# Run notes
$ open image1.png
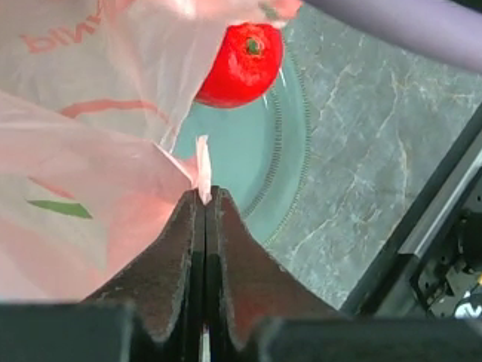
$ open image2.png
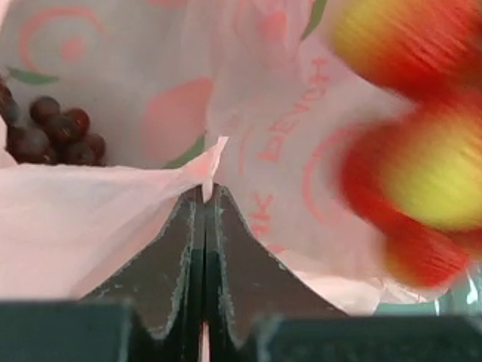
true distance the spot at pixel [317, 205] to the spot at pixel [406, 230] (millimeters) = 101
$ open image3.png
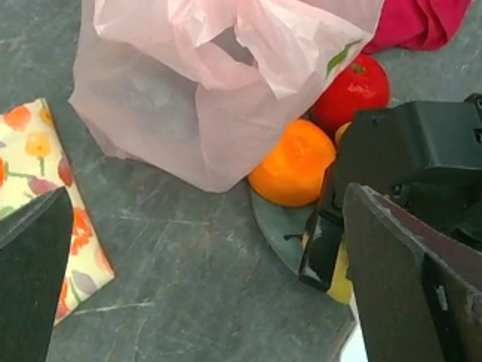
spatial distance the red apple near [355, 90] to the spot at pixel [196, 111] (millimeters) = 146
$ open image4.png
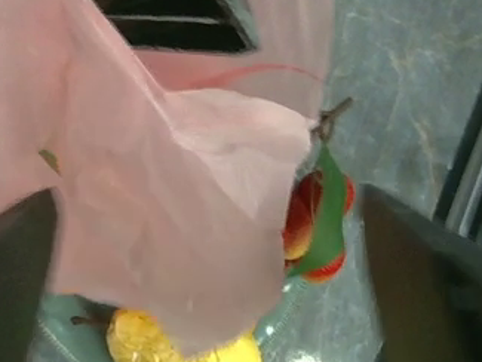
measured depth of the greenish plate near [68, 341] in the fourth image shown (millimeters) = 334
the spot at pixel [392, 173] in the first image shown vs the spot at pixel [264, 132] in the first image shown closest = spot at pixel [264, 132] in the first image shown
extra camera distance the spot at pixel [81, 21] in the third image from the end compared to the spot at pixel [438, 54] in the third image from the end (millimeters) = 256
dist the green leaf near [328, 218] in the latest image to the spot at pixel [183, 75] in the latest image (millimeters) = 133
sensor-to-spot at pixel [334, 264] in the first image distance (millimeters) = 519
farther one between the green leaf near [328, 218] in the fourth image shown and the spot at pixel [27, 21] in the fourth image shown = green leaf near [328, 218] in the fourth image shown
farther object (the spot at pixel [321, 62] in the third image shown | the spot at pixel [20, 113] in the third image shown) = spot at pixel [20, 113] in the third image shown
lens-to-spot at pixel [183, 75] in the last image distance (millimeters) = 249
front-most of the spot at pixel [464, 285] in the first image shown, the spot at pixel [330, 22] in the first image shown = spot at pixel [330, 22] in the first image shown
